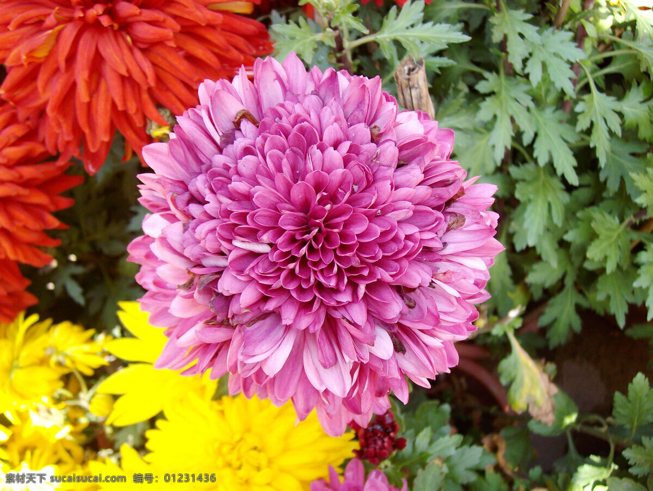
(1) Does a 5 cm opening suffice to grasp the pink chrysanthemum located at (312,242) across its width?
Solution: No.
(2) what is distance of the wooden stake to the camera
Solution: Approximately 22.0 cm.
(3) Range to the small yellow flower located at (143,373)?
Solution: Approximately 25.6 cm.
(4) Where along the depth axis is the pink chrysanthemum located at (312,242), counting from the camera?
Solution: Approximately 18.6 cm.
